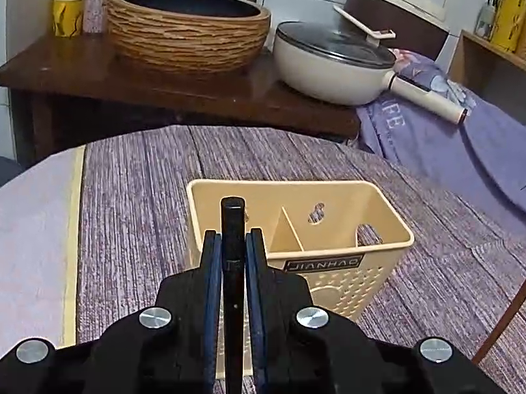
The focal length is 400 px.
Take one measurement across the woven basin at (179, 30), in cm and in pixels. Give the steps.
Real size ≈ 34.4 cm
Edge pixels: (106, 20), (263, 42)
Size in pixels = √((263 - 106)² + (42 - 20)²) = 159 px
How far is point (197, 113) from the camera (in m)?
0.805
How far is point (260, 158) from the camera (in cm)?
59.8
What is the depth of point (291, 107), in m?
0.803
